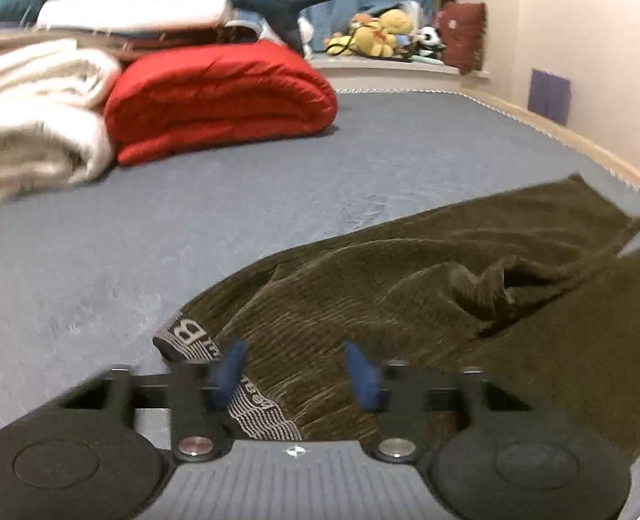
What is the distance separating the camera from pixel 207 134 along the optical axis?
2.440 feet

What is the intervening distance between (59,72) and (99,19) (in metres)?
0.17

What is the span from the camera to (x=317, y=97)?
0.75m

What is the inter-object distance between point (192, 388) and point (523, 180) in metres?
0.81

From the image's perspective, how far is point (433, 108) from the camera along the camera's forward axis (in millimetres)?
1131

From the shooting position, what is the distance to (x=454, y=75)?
133.9cm

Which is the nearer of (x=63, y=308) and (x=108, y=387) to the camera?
(x=108, y=387)

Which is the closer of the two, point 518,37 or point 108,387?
point 108,387

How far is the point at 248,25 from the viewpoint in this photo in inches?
28.01

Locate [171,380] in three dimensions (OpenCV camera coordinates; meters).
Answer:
(-0.042, 0.034, 0.085)

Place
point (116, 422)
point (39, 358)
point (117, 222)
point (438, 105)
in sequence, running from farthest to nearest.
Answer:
1. point (438, 105)
2. point (117, 222)
3. point (39, 358)
4. point (116, 422)

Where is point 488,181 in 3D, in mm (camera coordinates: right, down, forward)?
(364, -167, 653)

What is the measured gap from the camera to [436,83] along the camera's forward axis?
1.35 meters

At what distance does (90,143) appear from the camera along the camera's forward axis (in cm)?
61.4

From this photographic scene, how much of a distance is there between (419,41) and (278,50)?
1.03m

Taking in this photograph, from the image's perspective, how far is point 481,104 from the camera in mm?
1279

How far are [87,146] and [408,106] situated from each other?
1.05 m

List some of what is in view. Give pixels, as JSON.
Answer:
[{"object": "pants", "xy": [400, 288]}]
